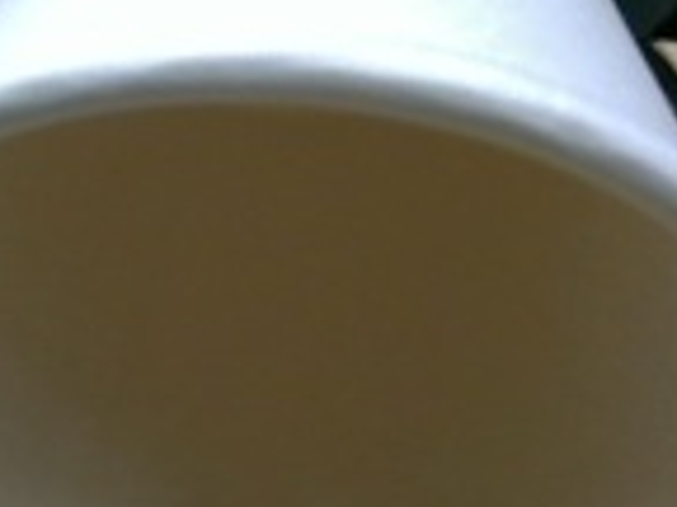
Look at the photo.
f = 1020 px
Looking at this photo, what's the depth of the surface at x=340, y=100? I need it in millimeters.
53 mm
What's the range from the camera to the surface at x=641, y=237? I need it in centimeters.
6.6 cm
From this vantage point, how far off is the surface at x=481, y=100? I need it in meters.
0.054 m
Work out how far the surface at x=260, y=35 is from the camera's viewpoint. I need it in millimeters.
53 mm
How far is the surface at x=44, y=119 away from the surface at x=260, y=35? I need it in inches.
0.5 in
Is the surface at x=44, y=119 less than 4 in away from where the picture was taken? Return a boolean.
true
